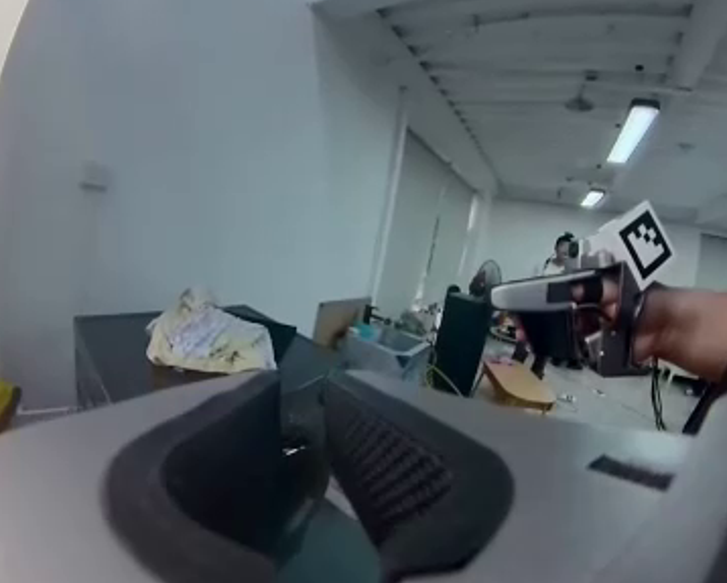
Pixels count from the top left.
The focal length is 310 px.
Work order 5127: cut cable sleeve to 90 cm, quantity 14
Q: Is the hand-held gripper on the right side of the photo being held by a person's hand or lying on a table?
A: Held by a person's hand
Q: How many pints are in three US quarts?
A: 6 pints
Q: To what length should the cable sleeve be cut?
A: 90 cm
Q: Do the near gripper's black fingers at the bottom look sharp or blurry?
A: Blurry
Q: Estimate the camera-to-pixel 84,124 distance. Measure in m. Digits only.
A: 0.60
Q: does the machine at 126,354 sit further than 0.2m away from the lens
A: Yes
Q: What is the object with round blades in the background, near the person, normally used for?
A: Moving air to cool people
